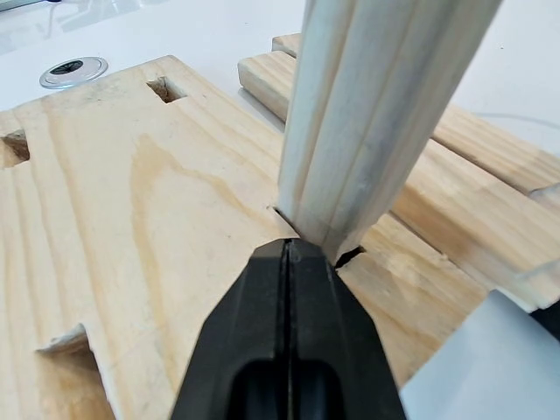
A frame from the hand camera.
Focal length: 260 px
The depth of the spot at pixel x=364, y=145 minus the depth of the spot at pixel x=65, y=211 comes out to -1.7 inches.
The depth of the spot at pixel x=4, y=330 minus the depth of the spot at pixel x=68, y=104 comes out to -2.5 inches.
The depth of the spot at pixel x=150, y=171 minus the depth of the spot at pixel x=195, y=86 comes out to -1.6 inches.
